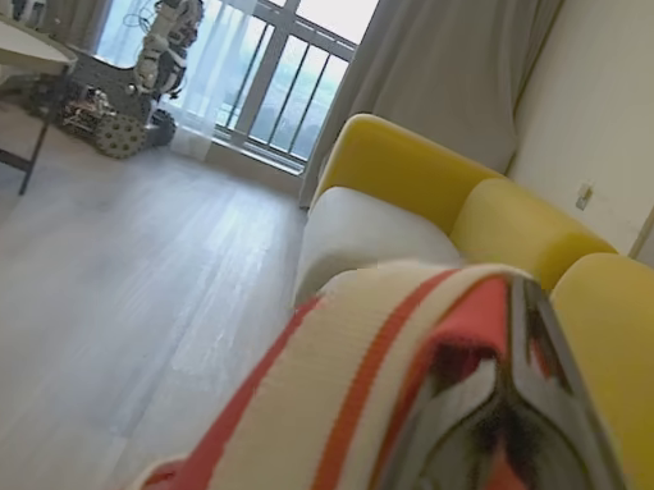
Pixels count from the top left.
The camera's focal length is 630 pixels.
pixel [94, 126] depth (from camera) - 3.22 m
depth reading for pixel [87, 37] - 3.40 m
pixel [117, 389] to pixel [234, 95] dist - 2.58 m
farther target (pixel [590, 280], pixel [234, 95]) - Pixel [234, 95]
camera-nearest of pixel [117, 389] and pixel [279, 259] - Pixel [117, 389]
